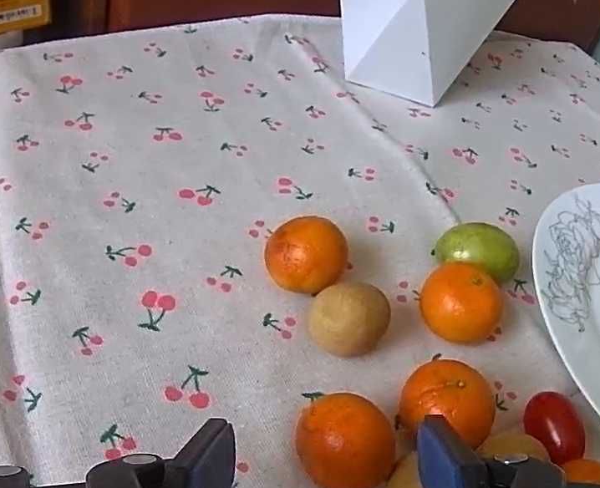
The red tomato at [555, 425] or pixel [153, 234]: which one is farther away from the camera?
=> Pixel [153, 234] is farther.
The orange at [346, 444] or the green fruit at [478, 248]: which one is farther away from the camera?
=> The green fruit is farther.
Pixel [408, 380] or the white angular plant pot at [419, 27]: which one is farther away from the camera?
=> The white angular plant pot at [419, 27] is farther.
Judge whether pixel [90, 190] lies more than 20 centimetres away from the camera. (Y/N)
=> Y
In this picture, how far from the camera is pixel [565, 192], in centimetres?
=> Estimated at 30.4 centimetres.
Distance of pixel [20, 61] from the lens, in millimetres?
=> Looks like 315 millimetres.
